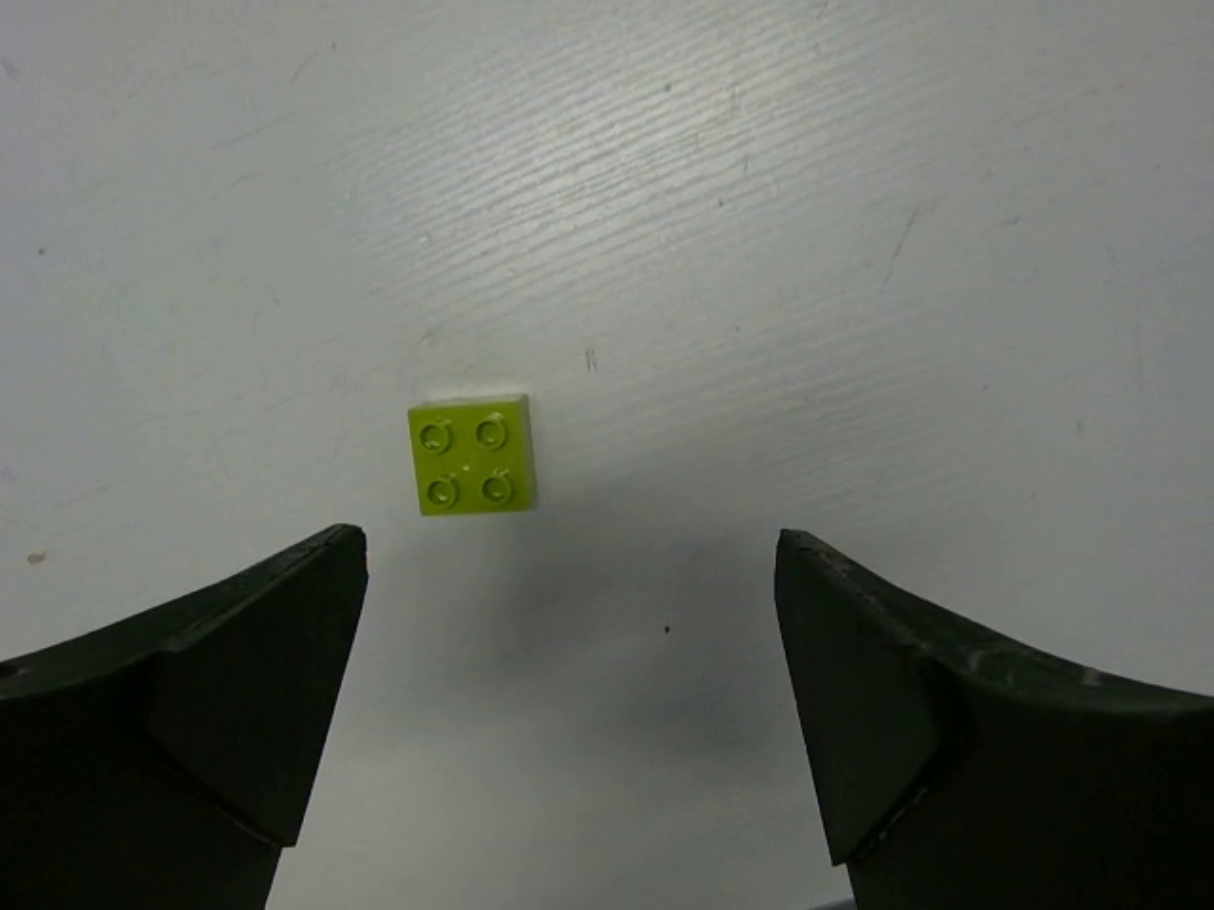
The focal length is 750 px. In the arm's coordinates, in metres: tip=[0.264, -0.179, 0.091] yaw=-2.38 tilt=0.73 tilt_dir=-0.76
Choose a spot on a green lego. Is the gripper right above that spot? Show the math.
Green lego: pixel (469, 444)
Where the gripper would land: (588, 476)
Gap right in the picture ≈ -0.033 m
Gap up in the picture ≈ 0.012 m
Picture right, in the arm's axes = (cos(yaw), sin(yaw)) = (cos(-2.38), sin(-2.38)) = (-0.724, -0.690)
Picture up, in the arm's axes = (-sin(yaw), cos(yaw)) = (0.690, -0.724)
Move = gap right × picture right + gap up × picture up = -0.033 × (-0.724, -0.690) + 0.012 × (0.690, -0.724) = (0.032, 0.014) m
New position = tip + move = (0.264, -0.179) + (0.032, 0.014) = (0.296, -0.165) m
Length of the move = √(0.032² + 0.014²) = 0.035 m
Lined up (within 0.02 m)? 0.035 ≥ 0.02, so no
